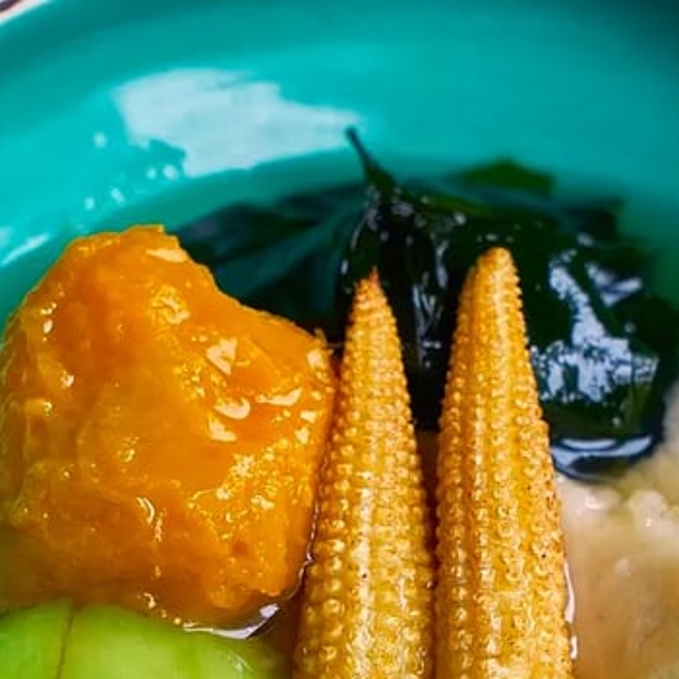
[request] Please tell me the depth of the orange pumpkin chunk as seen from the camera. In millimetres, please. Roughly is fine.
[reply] I'd estimate 230 mm.
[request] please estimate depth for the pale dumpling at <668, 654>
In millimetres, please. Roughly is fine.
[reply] About 227 mm.
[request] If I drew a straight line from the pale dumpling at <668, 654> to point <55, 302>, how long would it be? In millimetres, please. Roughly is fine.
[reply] Roughly 76 mm in a straight line.
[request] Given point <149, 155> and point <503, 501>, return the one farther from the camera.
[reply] Point <149, 155>.
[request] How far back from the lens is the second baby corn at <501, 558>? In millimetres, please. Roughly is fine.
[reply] 228 mm or so.
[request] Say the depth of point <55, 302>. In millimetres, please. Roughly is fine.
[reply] Maybe 237 mm.
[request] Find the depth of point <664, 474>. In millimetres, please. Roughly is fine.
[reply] Maybe 257 mm.
